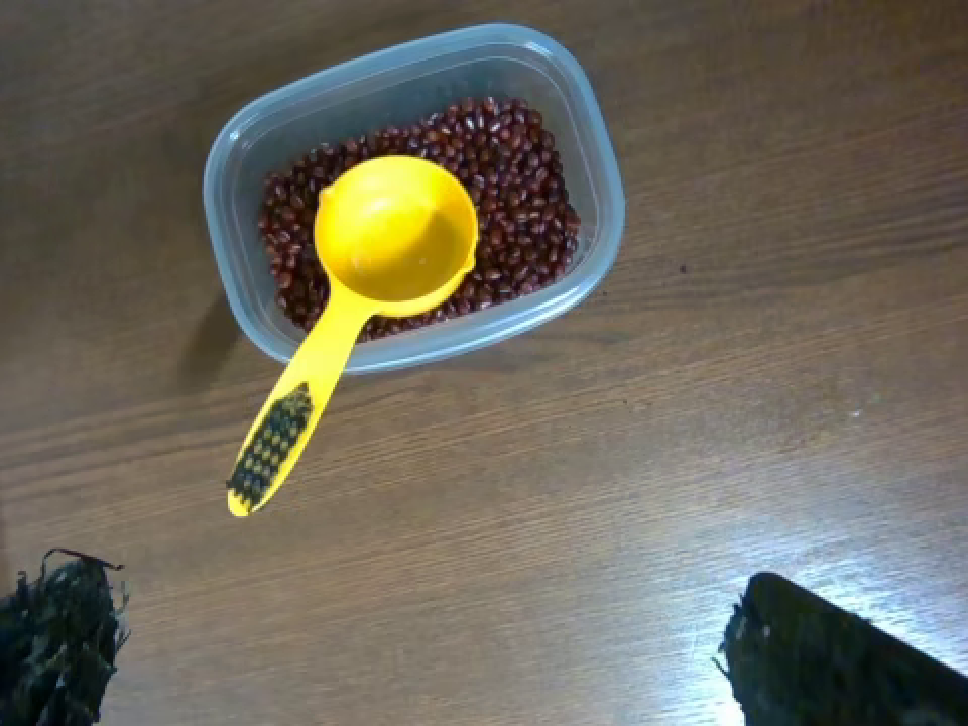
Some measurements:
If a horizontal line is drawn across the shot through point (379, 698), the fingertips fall above it.
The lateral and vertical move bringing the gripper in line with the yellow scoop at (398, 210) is 15 millimeters left and 15 millimeters up.
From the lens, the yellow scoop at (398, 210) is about 273 millimeters away.
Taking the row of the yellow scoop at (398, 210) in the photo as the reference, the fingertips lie below it.
